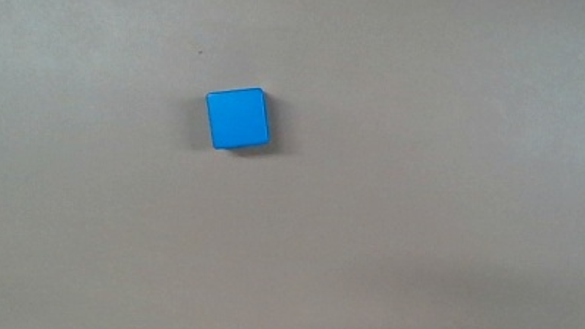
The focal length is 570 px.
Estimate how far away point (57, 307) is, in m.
0.581
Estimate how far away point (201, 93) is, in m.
0.544
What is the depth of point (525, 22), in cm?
54.1
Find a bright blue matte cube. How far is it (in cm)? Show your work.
Pixel: (235, 110)
Endpoints: (235, 90), (241, 147)
Size in the image = √((241 − 235)² + (147 − 90)²) = 57 px
Real size ≈ 5.0 cm
Distance from the camera = focal length × real size / size in the image = 570 × 5.0 / 57 = 50.0 cm
